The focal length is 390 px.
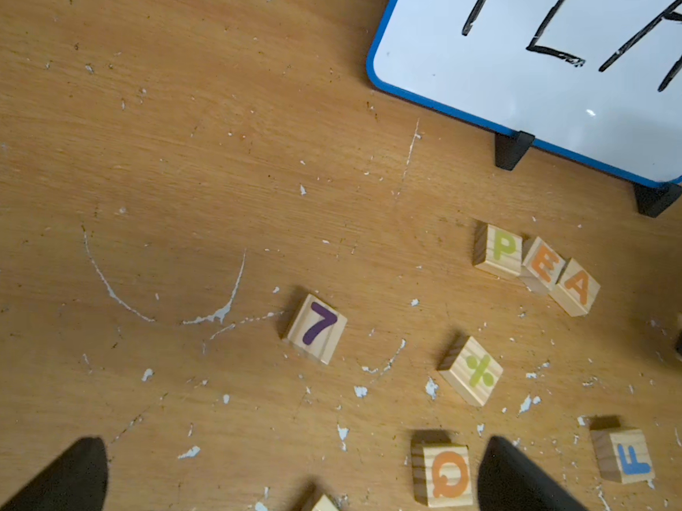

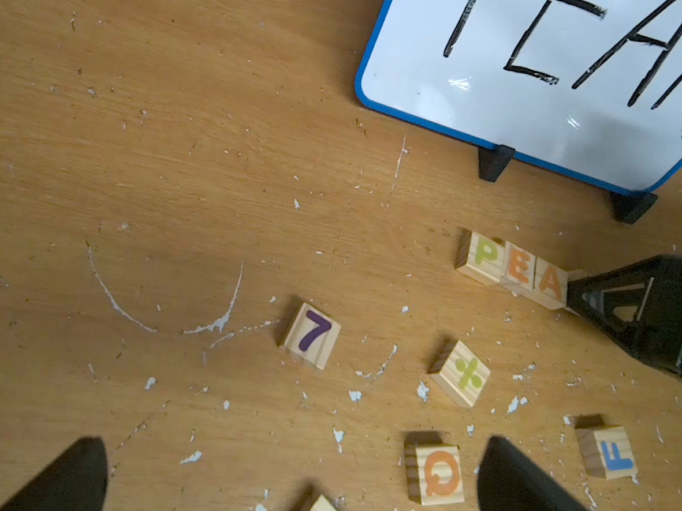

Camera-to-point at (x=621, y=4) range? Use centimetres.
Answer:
It's about 29.9 cm away.
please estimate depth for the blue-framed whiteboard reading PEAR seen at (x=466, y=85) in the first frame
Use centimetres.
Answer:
31.2 cm, roughly.
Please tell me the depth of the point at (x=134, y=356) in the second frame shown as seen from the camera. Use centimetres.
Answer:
Estimated at 21.4 cm.
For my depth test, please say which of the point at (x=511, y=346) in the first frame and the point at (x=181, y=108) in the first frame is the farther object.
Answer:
The point at (x=511, y=346) in the first frame.
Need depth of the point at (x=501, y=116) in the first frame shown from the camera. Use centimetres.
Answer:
Depth: 33.3 cm.
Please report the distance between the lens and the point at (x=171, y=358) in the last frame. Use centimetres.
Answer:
I'd say 22.2 cm.
